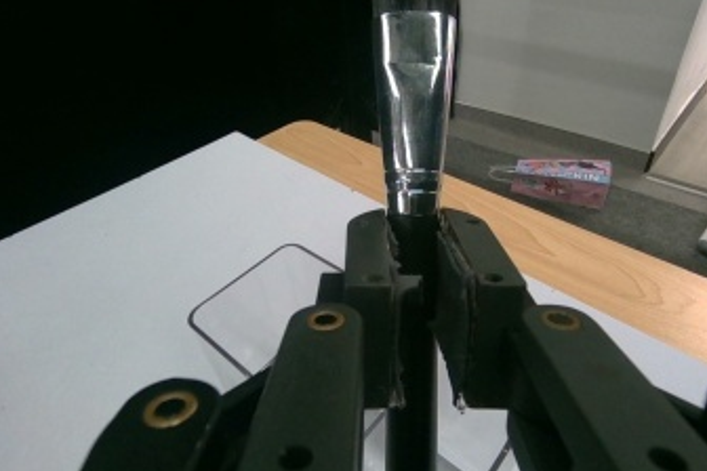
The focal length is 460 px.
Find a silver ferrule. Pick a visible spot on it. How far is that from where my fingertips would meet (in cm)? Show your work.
Where the fingertips would meet: at (405, 263), depth ≈ 11.2 cm
Silver ferrule: at (415, 34), depth ≈ 8.8 cm
Ahead = object depth - fingertip depth = 8.8 - 11.2 = -2.4 cm
Right of the fingertips ≈ 0.0 cm
Down from the fingertips ≈ -4.6 cm
Total distance = sqrt(ahead^2 + right^2 + down^2) = sqrt((-2.4)^2 + 0.0^2 + (-4.6)^2) = 5.2 cm
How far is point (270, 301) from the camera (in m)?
0.22
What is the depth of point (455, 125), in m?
1.86
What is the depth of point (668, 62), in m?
1.33
